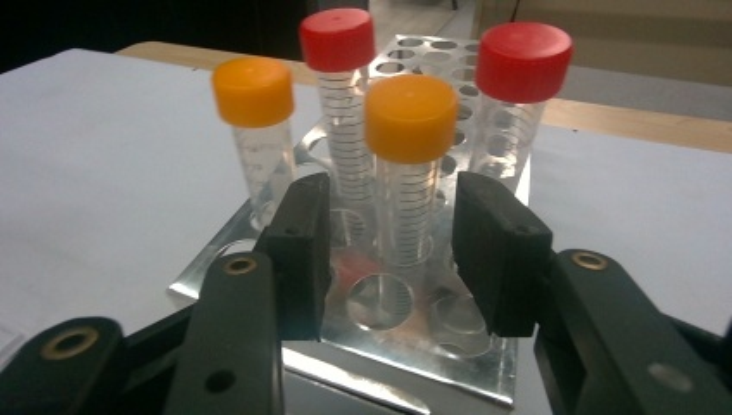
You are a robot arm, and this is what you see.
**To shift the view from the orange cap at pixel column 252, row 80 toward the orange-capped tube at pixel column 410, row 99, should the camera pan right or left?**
right

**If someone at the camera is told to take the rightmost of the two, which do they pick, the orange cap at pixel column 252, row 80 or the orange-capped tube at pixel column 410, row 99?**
the orange-capped tube

